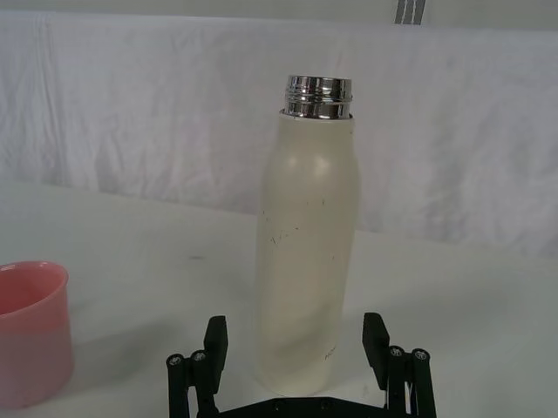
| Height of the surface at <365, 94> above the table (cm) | 20.7 |
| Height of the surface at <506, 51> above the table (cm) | 28.0 |
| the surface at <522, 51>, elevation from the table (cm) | 28.1 |
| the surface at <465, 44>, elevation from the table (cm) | 28.6 |
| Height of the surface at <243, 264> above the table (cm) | 0.0 |
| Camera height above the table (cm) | 22.6 |
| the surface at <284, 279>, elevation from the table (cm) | 10.7 |
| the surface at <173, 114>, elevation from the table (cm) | 15.0 |
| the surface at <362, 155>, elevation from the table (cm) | 11.1 |
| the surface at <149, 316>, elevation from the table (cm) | 0.0 |
